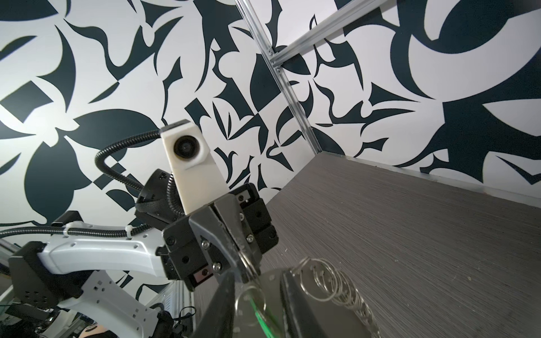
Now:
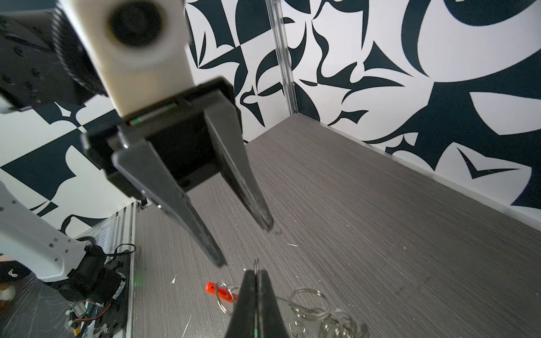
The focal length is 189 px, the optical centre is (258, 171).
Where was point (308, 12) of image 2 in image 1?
[309, 73]
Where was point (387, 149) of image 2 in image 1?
[421, 169]
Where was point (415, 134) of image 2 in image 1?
[445, 151]
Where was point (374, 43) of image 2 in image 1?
[373, 83]
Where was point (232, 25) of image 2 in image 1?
[249, 100]
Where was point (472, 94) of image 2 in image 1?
[485, 105]
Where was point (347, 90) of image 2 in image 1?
[362, 124]
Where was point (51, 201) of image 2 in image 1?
[128, 274]
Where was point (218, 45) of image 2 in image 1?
[240, 118]
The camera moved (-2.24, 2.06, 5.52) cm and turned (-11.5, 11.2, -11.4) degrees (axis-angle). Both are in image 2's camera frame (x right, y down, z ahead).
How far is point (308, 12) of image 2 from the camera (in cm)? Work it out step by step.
Match in image 1: (309, 73)
Lens distortion: small, but non-square pixels can throw off triangulation
Depth by eye ≈ 53.9 cm
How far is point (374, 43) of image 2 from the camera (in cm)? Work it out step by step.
Match in image 1: (373, 83)
Lens distortion: small, but non-square pixels can throw off triangulation
Depth by eye ≈ 43.0 cm
